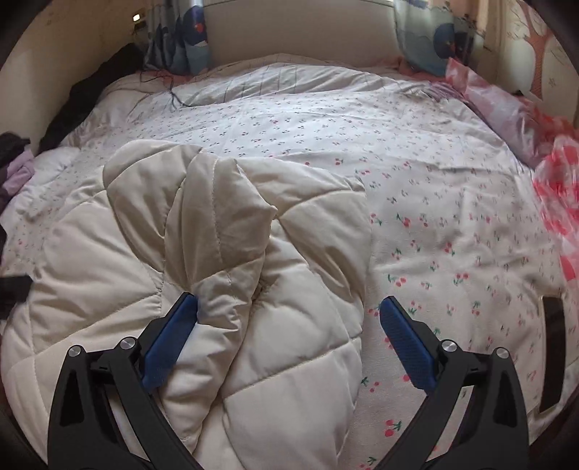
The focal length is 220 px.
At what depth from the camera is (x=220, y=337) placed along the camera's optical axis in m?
0.104

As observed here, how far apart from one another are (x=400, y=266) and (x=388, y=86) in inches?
26.00

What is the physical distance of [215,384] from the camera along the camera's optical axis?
0.092 meters

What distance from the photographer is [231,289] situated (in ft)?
0.389

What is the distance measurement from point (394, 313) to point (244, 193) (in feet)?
0.357

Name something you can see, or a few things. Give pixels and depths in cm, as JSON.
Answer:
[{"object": "coat", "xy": [202, 253], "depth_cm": 13.0}, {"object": "sleeve", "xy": [220, 217], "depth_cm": 13.2}, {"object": "cherry-print cover", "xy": [434, 203], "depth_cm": 24.9}]

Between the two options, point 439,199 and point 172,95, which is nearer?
point 439,199

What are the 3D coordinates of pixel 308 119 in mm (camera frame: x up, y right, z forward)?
(249, 43, 433)

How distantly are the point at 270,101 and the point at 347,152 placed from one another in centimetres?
35.7

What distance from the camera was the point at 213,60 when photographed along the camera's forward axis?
2.614 ft

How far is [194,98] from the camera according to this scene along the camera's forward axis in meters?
0.609

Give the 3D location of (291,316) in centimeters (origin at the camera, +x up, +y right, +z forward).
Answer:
(-4.6, 0.2, 11.9)

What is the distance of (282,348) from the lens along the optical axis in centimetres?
10.7

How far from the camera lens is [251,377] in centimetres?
10.1

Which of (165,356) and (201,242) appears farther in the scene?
(201,242)

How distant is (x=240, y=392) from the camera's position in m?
0.096

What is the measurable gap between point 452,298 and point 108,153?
2.728ft
